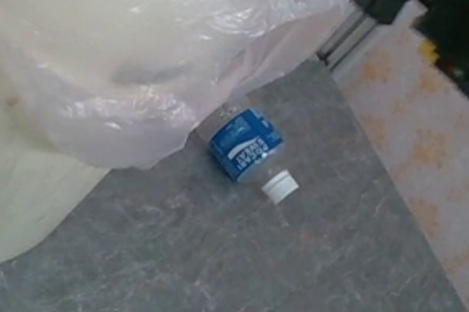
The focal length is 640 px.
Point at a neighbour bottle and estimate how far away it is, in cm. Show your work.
Position in the image: (242, 139)
Endpoints: (226, 174), (278, 132)
Size in the image = √((278 − 226)² + (174 − 132)²) = 67 px
True size ≈ 6.5 cm
Depth = focal length × true size / size in the image = 640 × 6.5 / 67 = 62.1 cm
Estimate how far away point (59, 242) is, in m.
0.502
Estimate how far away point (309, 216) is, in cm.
68.0
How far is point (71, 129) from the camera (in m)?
0.276
